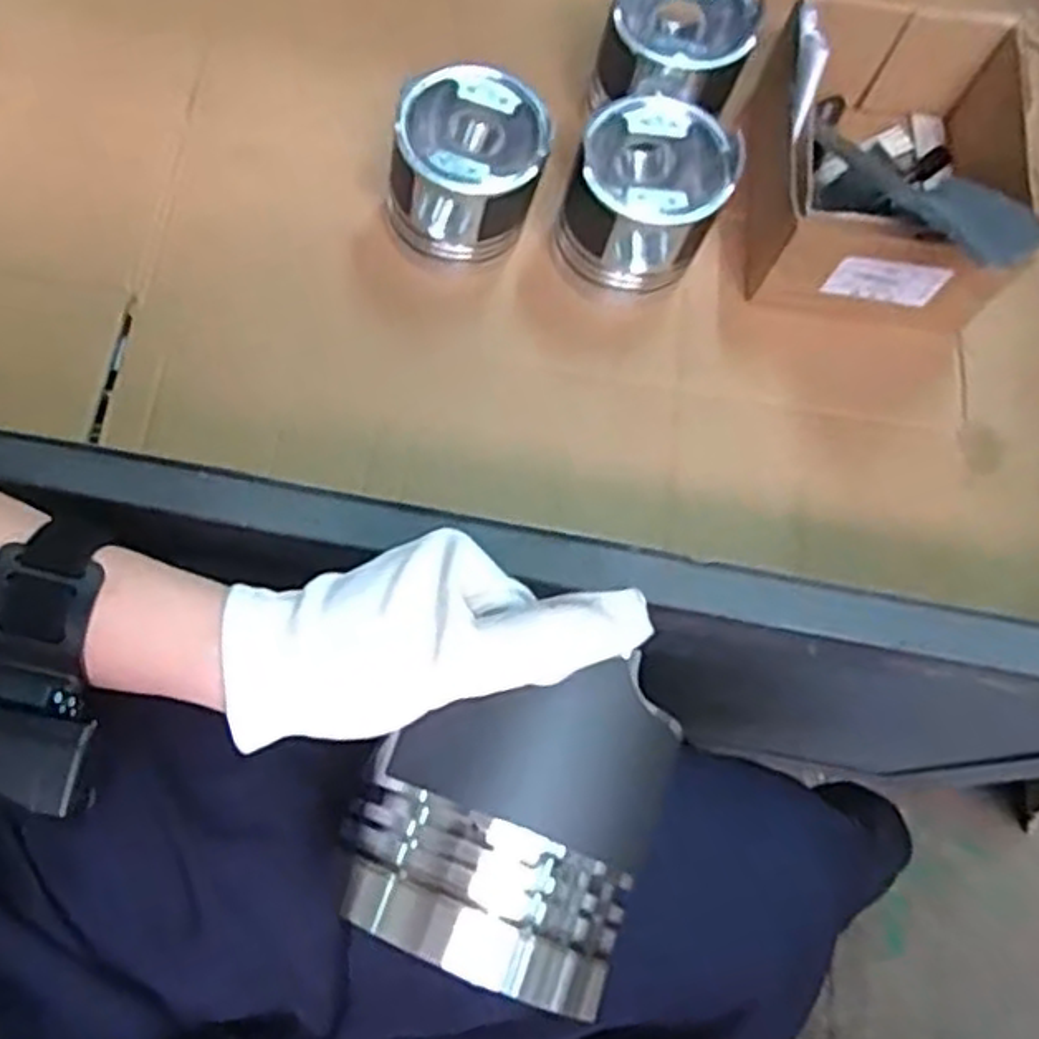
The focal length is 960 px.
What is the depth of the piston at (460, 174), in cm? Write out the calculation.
Edge pixels: (470, 63), (470, 262)
Physical span ≈ 13.4 cm
Span in the image = 262 - 63 = 199 px
Depth = focal length * physical span / span in the image = 960 * 13.4 / 199 = 64.6 cm
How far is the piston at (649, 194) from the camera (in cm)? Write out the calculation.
Edge pixels: (679, 100), (605, 288)
Physical span ≈ 13.6 cm
Span in the image = sqrt((679 - 605)^2 + (288 - 100)^2) = 202 px
Depth = focal length * physical span / span in the image = 960 * 13.6 / 202 = 64.6 cm
